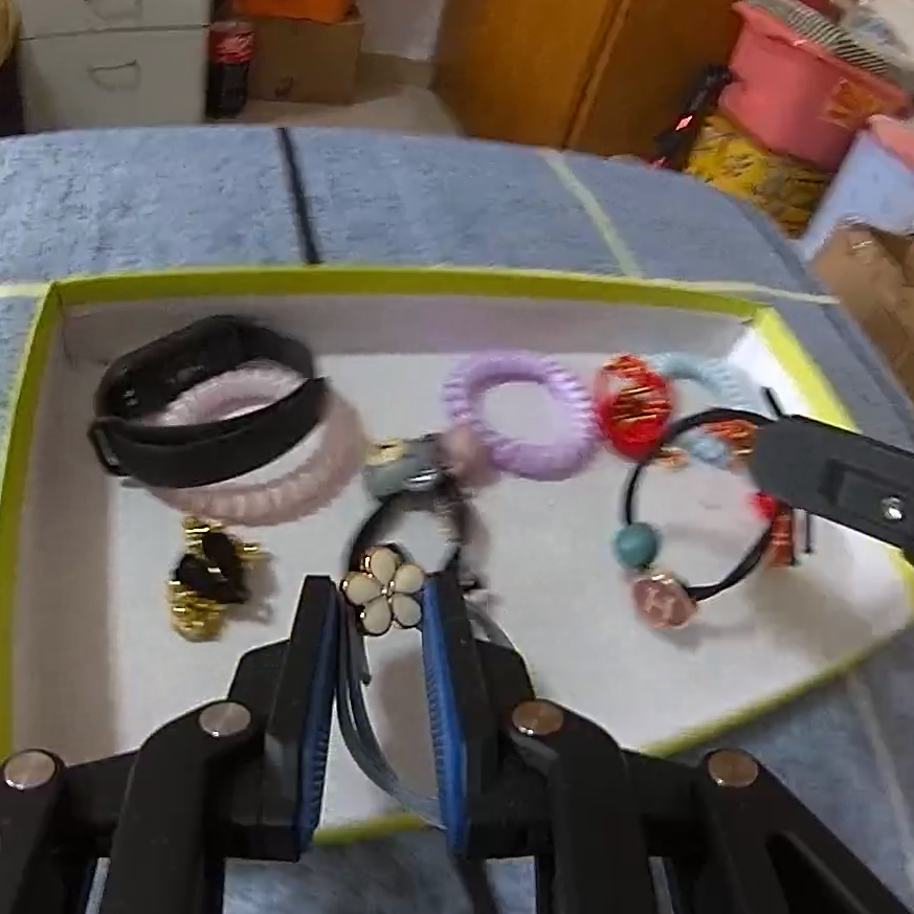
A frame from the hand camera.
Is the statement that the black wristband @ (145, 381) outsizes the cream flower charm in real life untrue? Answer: no
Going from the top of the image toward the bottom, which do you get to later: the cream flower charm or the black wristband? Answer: the cream flower charm
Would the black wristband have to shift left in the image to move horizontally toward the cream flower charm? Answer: no
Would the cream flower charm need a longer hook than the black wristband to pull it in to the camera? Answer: no
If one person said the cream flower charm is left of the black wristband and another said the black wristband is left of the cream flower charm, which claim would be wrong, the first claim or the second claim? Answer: the first claim
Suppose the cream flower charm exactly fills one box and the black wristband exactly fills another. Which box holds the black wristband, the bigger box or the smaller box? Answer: the bigger box
